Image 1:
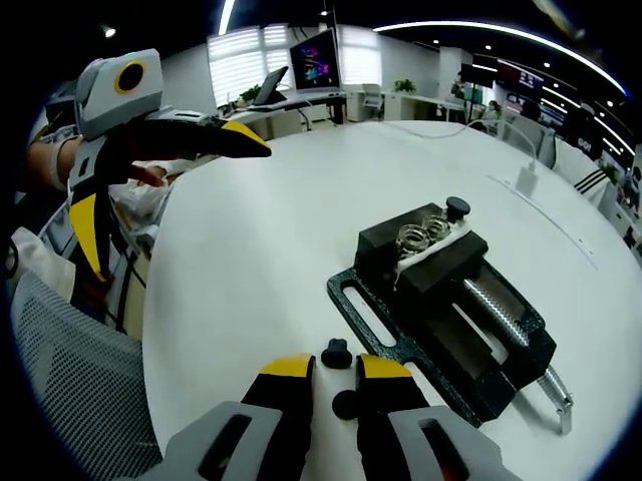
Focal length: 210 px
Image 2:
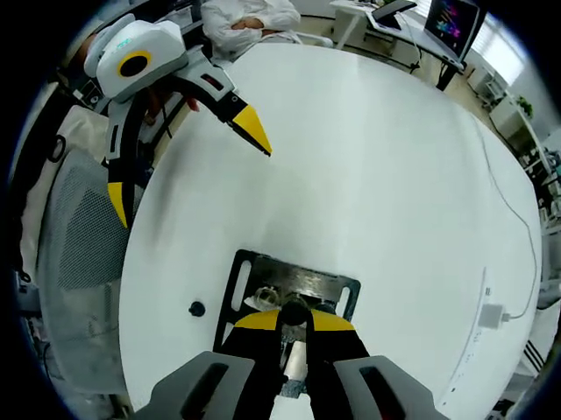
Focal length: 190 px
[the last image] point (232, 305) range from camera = 180 millimetres.
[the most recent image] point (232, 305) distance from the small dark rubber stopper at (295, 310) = 94 millimetres.
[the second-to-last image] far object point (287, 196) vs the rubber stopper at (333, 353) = Point (287, 196).
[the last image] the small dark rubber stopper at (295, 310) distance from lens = 119 millimetres.
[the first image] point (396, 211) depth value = 233 millimetres.
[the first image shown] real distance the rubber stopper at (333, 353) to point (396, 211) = 174 millimetres.
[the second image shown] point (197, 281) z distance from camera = 187 millimetres.
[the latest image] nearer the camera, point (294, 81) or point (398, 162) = Point (398, 162).
